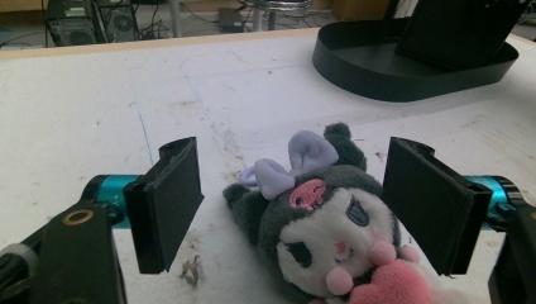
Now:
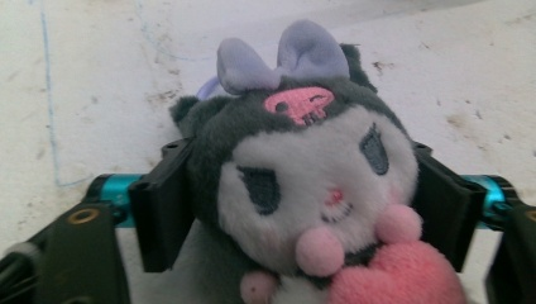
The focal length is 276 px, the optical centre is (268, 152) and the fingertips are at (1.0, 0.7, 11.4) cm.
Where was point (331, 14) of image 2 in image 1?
[342, 118]
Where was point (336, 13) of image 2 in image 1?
[345, 117]
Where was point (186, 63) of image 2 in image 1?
[247, 151]
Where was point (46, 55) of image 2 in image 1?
[147, 143]
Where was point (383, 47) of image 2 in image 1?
[380, 142]
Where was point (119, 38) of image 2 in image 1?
[196, 132]
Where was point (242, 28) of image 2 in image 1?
[281, 127]
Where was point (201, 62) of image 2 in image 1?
[257, 151]
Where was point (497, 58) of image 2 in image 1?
[458, 151]
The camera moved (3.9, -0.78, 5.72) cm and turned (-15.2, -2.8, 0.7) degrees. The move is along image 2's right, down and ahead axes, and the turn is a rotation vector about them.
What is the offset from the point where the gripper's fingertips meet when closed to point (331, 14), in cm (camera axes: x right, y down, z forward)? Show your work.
Match in image 1: (342, 118)
Lens distortion: small
Without the rotation = (342, 118) rotated by (15.2, 2.8, -0.7) degrees = (362, 37)
Disparity in x = 362 - 331 = 31 px
Pixels from centre = 362 - 268 = 94 px
Depth = (focal length * move right - pixels from centre * move ahead) / disparity = (276 * 3.9 - 94 * 5.72) / 31 = (1076.4 - 537.68) / 31 = 538.72 / 31 = 17.4 cm
Right of the camera = (x - centre x) * depth / focal length = (331 - 268) * 17.4 / 276 = 4.0 cm
Down from the camera = (y - centre y) * depth / focal length = (14 - 152) * 17.4 / 276 = -8.7 cm
Offset = (right, down, depth) - fingertips = (4.0, -8.7, 17.4) - (1.0, 0.7, 11.4) = (3.0, -9.4, 6.0) cm
Between the fingers? no
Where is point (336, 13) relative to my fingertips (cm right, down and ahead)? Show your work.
Match in image 1: (345, 117)
Lens distortion: small
Without the rotation = (345, 117) rotated by (15.2, 2.8, -0.7) degrees = (365, 36)
Disparity in x = 365 - 336 = 29 px
Pixels from centre = 365 - 268 = 97 px
Depth = (focal length * move right - pixels from centre * move ahead) / disparity = (276 * 3.9 - 97 * 5.72) / 29 = (1076.4 - 554.84) / 29 = 521.56 / 29 = 18.0 cm
Right of the camera ~ 4.6 cm
Down from the camera ~ -9.1 cm
Offset = (right, down, depth) - fingertips = (4.6, -9.1, 18.0) - (1.0, 0.7, 11.4) = (3.6, -9.8, 6.6) cm
Between the fingers? no
